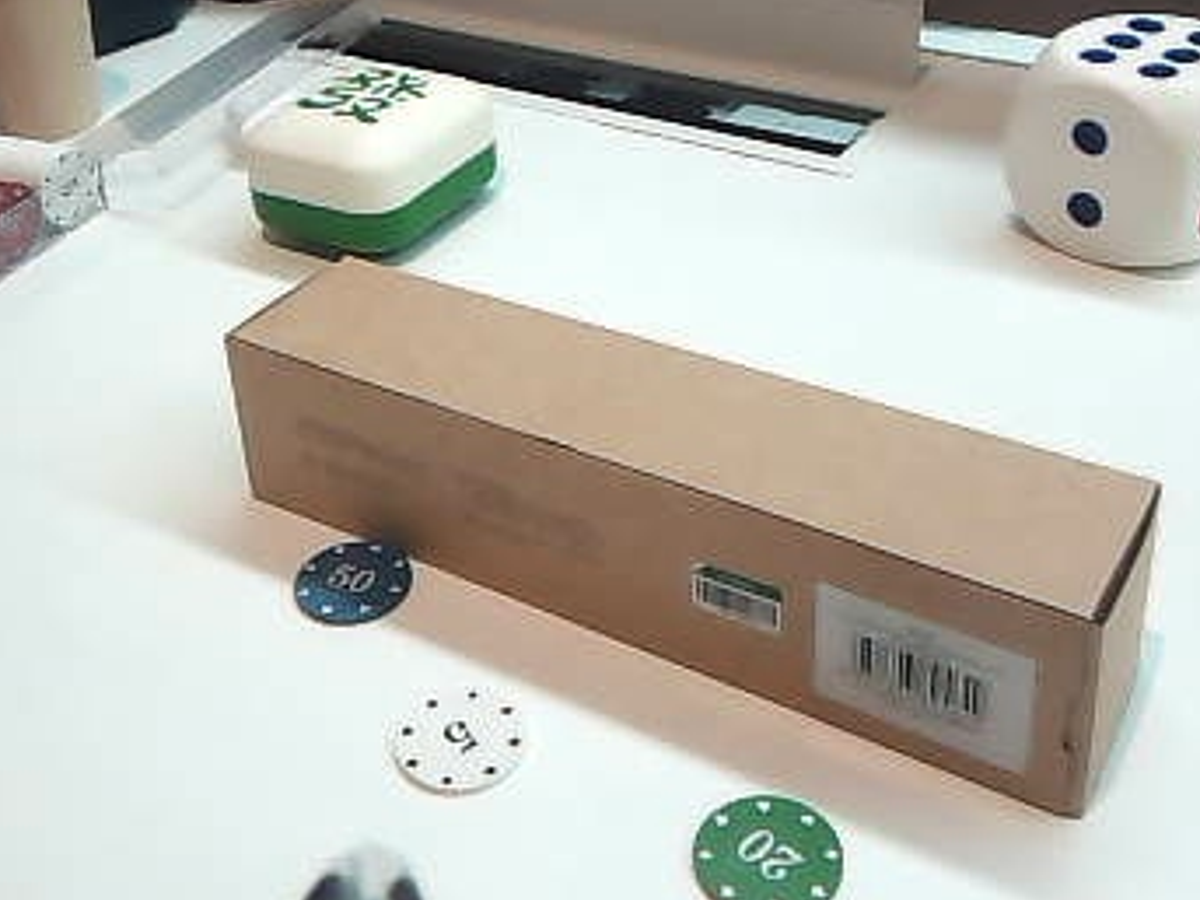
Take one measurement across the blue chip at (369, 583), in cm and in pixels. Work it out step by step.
Physical size ≈ 3.8 cm
Edges: (295, 583), (411, 583)
Size in the image = 411 − 295 = 116 px
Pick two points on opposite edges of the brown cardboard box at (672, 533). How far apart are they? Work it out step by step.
Physical size ≈ 8.8 cm
Edges: (639, 645), (723, 367)
Size in the image = √((723 − 639)² + (645 − 367)²) = 290 px
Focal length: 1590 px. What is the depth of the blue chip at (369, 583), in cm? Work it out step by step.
Distance = focal length × physical size / size in the image = 1590 × 3.8 / 116 = 52.1 cm
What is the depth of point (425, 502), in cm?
51.1
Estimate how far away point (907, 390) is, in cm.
59.0
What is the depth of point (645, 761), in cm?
44.5
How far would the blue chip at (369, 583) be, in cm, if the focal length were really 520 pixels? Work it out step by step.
Distance = focal length × physical size / size in the image = 520 × 3.8 / 116 = 17.0 cm
